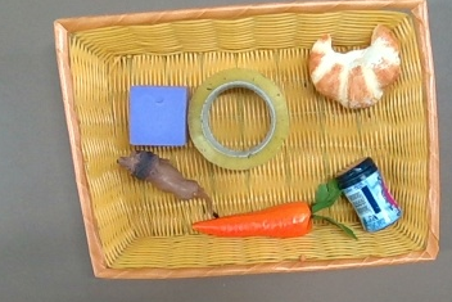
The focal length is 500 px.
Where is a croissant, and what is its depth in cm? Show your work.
Pixel: (352, 77)
Edge pixels: (310, 78), (400, 60)
Size in pixels = √((400 − 310)² + (78 − 60)²) = 92 px
Actual size ≈ 9.7 cm
Depth = focal length × actual size / size in pixels = 500 × 9.7 / 92 = 52.7 cm
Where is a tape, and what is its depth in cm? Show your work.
Pixel: (216, 152)
Edge pixels: (188, 118), (288, 118)
Size in pixels = 288 − 188 = 100 px
Actual size ≈ 11.5 cm
Depth = focal length × actual size / size in pixels = 500 × 11.5 / 100 = 57.5 cm
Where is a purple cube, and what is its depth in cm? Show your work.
Pixel: (156, 107)
Edge pixels: (157, 86), (157, 145)
Size in pixels = 145 − 86 = 59 px
Actual size ≈ 6.2 cm
Depth = focal length × actual size / size in pixels = 500 × 6.2 / 59 = 52.5 cm
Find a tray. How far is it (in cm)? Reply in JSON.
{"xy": [139, 226], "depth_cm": 60.9}
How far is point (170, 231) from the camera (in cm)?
61.1
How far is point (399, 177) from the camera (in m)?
0.59
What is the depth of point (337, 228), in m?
0.60
